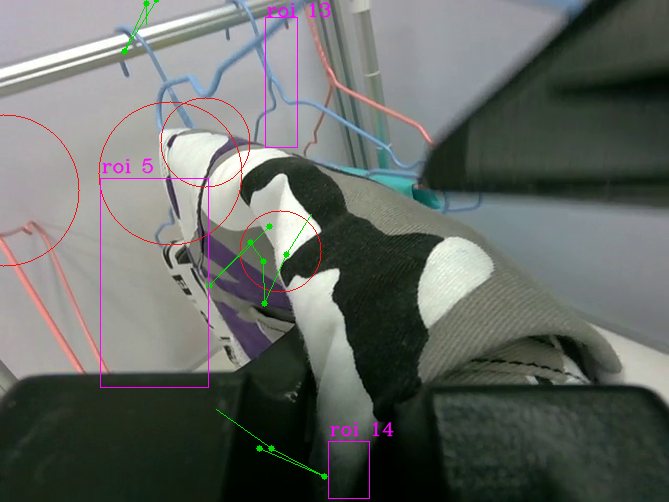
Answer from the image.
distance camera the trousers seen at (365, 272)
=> Approximately 3.0 inches.
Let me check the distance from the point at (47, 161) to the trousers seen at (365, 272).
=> Around 21.1 inches.
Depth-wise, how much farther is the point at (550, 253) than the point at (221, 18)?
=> Just about 9.6 inches.
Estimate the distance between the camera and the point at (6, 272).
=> I'd say 18.9 inches.
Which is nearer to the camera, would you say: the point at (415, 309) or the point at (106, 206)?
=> The point at (415, 309), it seems.
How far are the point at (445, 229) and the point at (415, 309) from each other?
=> It's about 1.0 inches.
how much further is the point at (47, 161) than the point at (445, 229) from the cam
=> 15.2 inches behind.
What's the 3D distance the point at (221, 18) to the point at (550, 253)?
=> The distance is about 21.0 inches.
